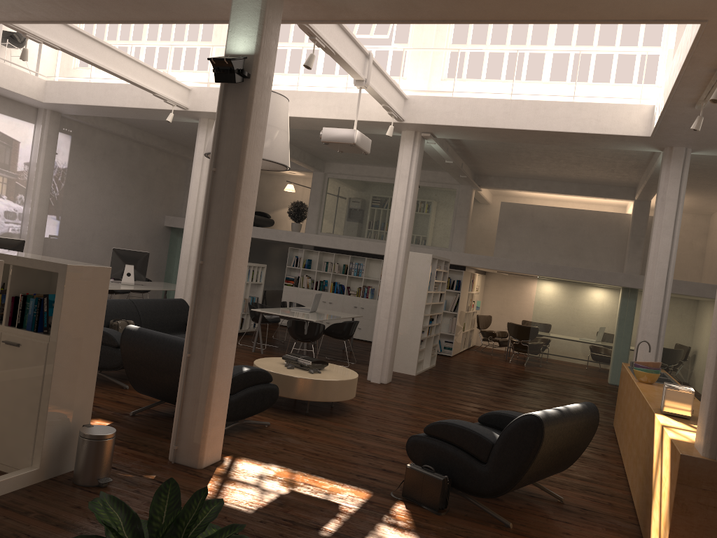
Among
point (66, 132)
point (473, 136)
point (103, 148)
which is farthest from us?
point (103, 148)

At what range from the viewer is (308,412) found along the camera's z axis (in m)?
9.10

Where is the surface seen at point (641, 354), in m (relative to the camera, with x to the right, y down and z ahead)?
(4.87, 1.48, 10.70)

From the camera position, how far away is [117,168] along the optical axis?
18341 millimetres

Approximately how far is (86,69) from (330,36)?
9.93 m

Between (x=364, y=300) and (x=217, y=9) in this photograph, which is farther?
(x=364, y=300)

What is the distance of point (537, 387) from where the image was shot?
47.7ft

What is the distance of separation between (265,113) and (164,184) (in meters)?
15.0

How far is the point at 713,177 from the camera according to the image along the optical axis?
14.1m

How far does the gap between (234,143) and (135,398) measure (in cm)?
427

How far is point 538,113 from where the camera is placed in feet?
35.2

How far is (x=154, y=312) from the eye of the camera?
36.2ft

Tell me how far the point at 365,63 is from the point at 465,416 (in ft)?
19.4

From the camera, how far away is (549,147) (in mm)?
13397

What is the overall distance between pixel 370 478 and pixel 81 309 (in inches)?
135

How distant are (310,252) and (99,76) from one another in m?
7.79

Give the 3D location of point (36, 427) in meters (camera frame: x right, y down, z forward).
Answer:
(-2.81, 1.38, 5.42)

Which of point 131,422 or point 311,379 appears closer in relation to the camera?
point 131,422

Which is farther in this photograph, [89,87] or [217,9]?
[89,87]

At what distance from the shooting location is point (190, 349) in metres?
6.32

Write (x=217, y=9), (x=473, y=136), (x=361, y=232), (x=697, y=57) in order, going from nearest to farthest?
(x=697, y=57)
(x=217, y=9)
(x=473, y=136)
(x=361, y=232)

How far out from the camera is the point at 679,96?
805 cm

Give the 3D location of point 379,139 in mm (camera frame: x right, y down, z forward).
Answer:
(516, -3137, 14995)
